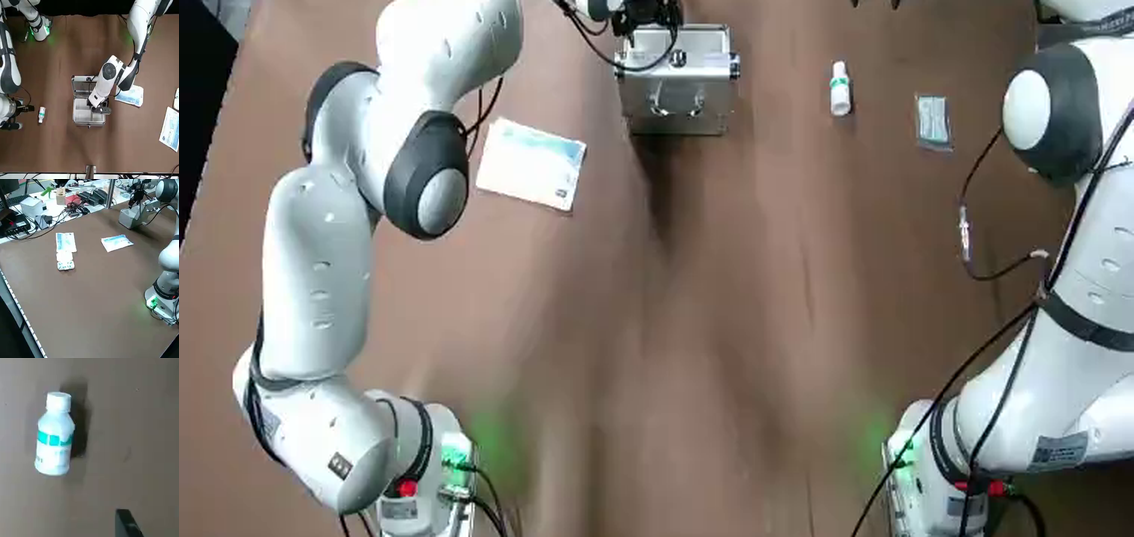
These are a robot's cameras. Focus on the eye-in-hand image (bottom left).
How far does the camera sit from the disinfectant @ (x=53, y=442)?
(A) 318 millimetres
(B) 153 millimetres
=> A
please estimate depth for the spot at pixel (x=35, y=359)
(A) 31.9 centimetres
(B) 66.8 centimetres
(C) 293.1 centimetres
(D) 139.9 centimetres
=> A
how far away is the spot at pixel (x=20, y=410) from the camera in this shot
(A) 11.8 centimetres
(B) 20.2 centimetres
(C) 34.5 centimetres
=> C
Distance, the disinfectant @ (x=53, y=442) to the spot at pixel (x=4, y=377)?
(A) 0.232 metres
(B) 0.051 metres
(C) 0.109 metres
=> C
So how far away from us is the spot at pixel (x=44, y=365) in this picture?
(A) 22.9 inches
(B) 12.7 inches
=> B
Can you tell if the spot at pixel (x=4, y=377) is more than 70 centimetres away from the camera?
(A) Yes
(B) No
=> B
